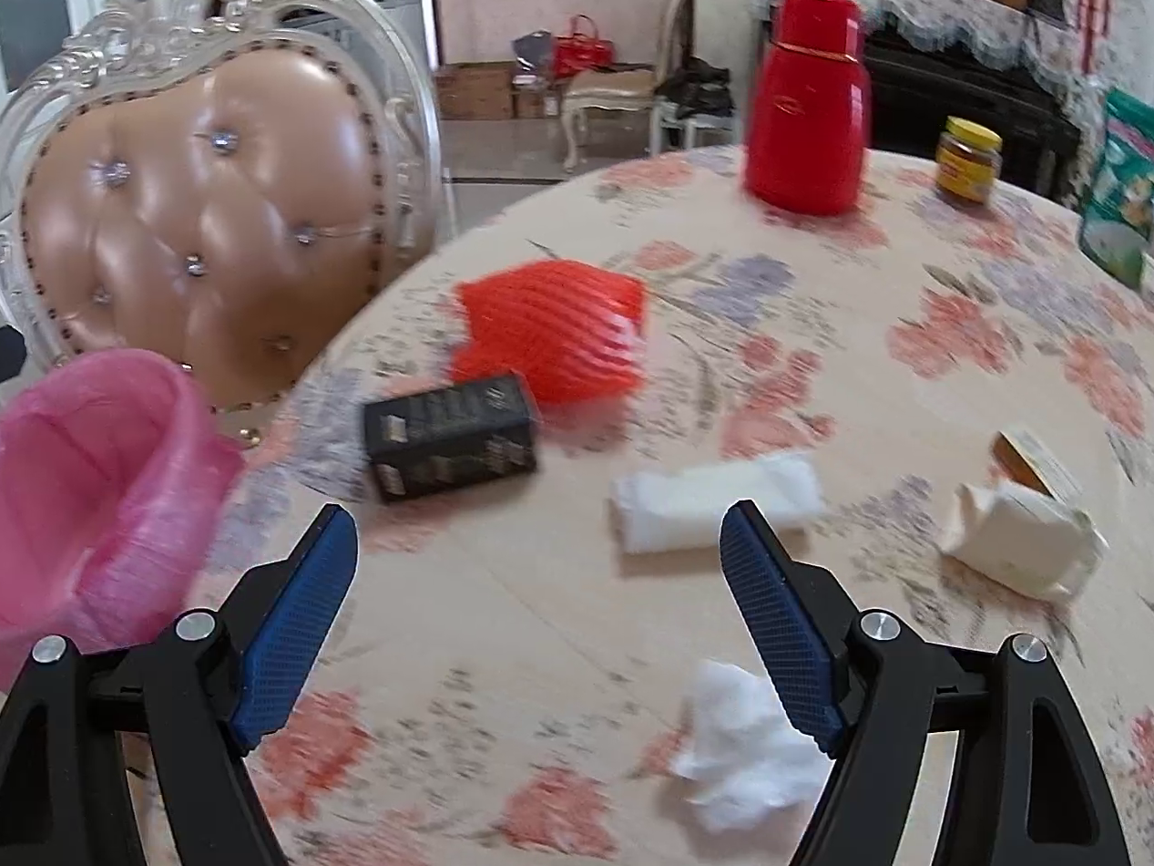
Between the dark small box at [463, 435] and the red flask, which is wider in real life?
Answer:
The red flask
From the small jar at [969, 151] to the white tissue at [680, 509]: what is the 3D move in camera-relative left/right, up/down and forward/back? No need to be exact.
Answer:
Left by 0.48m, then down by 0.34m, then back by 0.28m
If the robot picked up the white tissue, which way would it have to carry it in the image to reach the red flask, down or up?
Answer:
Up
